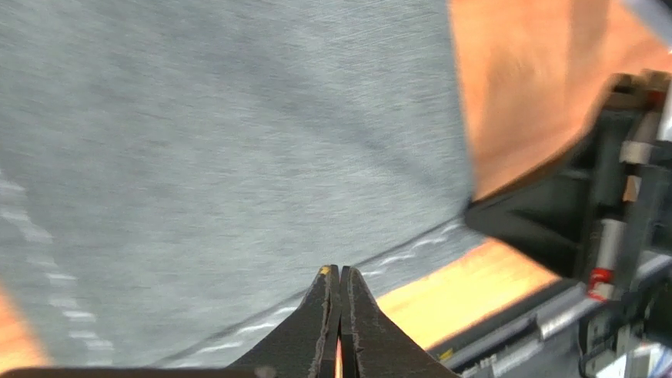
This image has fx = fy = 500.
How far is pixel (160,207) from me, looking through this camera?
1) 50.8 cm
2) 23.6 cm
2)
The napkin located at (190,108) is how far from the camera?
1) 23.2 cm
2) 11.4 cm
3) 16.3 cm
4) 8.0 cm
1)
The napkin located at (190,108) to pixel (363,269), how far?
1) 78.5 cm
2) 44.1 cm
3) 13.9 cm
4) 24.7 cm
3)
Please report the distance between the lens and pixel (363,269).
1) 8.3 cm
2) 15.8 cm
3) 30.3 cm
3)
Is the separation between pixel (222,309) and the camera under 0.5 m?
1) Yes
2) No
1)
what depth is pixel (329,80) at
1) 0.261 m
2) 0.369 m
1)
